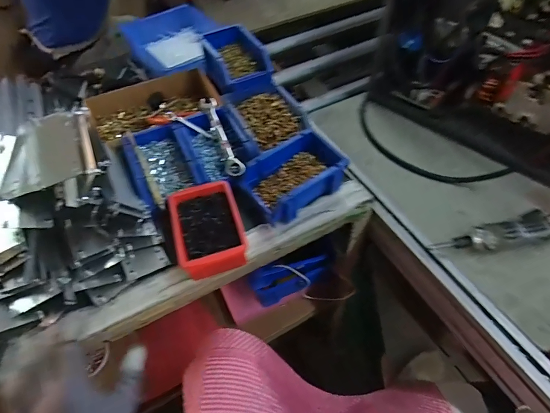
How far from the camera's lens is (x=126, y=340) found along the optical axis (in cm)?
78.7

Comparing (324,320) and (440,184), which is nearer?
(440,184)

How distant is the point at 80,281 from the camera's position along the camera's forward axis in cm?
49.0

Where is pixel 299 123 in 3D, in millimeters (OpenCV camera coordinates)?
(47, -158, 645)

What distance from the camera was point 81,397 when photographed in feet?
1.084

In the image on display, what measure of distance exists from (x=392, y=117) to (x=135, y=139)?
0.559 metres

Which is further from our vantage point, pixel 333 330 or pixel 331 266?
pixel 333 330

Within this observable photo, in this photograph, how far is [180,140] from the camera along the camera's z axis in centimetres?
60.6

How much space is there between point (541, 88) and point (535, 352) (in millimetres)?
458

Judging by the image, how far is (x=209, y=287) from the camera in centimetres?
51.7

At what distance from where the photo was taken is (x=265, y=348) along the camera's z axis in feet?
1.896

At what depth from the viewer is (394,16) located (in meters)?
0.670

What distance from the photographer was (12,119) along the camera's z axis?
2.273 ft

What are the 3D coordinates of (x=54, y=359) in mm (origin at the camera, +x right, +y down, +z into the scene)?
(-218, 151, 335)

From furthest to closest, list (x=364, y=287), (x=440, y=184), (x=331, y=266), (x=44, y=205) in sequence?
(x=364, y=287)
(x=331, y=266)
(x=440, y=184)
(x=44, y=205)

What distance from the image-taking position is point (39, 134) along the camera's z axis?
1.819ft

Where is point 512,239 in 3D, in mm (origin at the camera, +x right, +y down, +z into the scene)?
(377, 52, 536)

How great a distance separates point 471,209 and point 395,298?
377 mm

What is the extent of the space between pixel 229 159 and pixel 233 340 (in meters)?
0.308

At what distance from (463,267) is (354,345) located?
85.8 cm

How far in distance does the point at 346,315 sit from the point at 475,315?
32.51 inches

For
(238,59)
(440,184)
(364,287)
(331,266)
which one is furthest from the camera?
(364,287)

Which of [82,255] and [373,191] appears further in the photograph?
[373,191]
